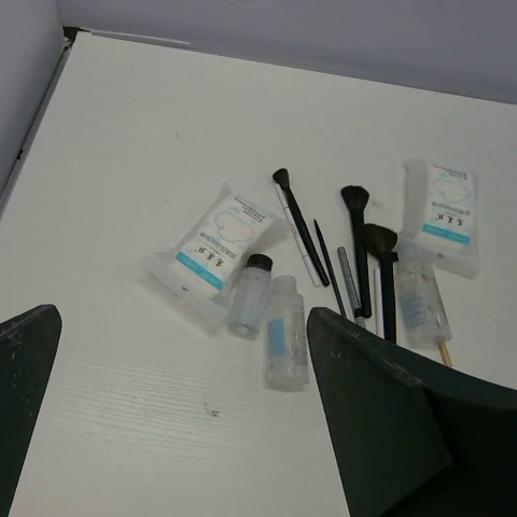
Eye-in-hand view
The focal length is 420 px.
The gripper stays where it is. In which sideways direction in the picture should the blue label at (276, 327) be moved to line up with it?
Left
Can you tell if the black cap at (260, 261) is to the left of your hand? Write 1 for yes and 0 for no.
0
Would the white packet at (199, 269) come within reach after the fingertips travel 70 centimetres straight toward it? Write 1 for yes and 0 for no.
1
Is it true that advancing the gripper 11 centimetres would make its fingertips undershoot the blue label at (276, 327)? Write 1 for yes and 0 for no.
1
